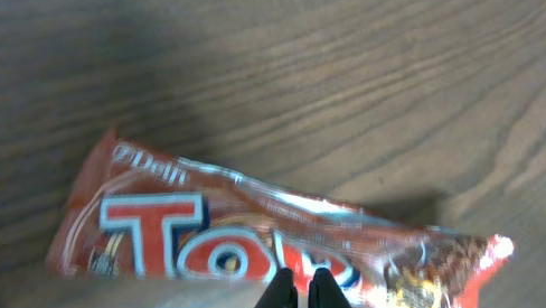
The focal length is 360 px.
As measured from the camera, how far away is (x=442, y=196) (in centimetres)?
18.3

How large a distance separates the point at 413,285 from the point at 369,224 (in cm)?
3.1

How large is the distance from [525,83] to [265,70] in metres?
0.172

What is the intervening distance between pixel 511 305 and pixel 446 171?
81 mm

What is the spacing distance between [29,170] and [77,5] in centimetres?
6.5

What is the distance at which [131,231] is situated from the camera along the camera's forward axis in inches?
4.87

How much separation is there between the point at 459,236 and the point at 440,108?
0.074 meters

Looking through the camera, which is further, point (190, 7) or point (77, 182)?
point (190, 7)

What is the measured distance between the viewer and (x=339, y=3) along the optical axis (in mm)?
184

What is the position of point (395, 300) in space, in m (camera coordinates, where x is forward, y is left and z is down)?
(0.136, -0.047, 0.056)

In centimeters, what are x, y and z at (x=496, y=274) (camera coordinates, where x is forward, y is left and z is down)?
(18.4, -12.0, 6.5)

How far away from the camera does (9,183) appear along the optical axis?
0.129m

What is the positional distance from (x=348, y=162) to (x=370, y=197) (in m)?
0.020

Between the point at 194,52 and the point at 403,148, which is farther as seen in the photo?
the point at 403,148

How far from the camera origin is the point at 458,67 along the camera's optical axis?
0.664ft

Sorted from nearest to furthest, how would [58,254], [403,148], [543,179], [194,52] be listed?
[58,254]
[194,52]
[403,148]
[543,179]

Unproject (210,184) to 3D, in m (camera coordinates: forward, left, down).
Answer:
(0.144, 0.024, 0.012)

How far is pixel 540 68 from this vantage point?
0.226 m

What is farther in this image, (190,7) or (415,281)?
(190,7)

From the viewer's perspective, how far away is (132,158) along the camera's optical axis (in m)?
0.138

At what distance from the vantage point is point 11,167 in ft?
0.425

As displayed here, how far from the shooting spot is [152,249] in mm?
124

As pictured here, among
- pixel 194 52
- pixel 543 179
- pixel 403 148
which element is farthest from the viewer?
pixel 543 179
